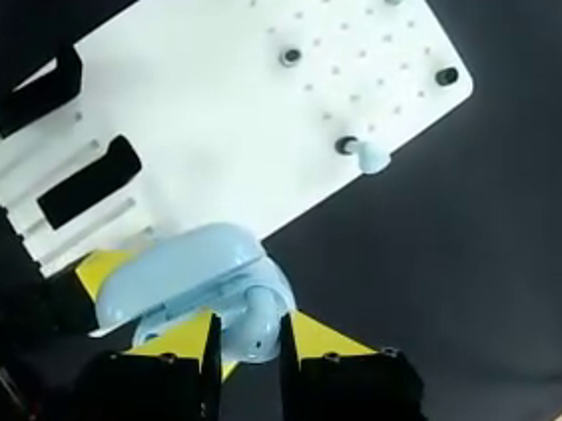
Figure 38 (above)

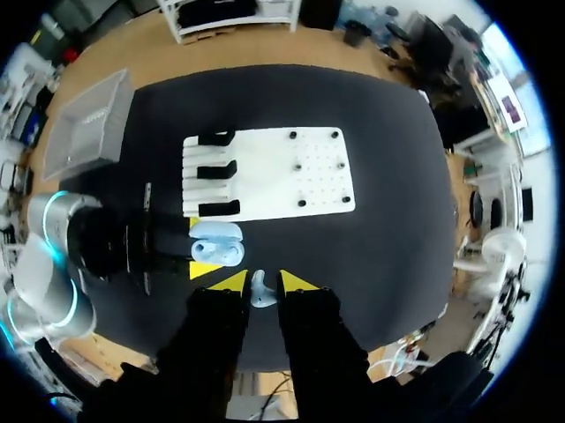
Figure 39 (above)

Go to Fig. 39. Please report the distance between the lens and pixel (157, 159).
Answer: 0.304 m, roughly.
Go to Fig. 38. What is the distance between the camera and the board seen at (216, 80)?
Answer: Estimated at 0.230 m.
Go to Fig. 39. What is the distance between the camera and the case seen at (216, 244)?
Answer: About 0.166 m.
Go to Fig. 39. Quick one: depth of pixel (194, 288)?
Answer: 0.286 m, roughly.
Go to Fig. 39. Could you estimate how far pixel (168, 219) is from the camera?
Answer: Pixel (168, 219) sits about 0.295 m away.
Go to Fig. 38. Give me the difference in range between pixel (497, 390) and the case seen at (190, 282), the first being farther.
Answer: 0.190 m.
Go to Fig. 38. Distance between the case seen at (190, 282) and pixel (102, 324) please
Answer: Roughly 0.028 m in a straight line.
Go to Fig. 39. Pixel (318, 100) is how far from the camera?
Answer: Close to 0.330 m.
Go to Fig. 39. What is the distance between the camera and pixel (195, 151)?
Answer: About 0.304 m.
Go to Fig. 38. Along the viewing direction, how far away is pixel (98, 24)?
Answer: 0.220 m from the camera.
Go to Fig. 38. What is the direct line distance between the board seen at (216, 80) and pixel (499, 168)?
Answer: ~0.197 m
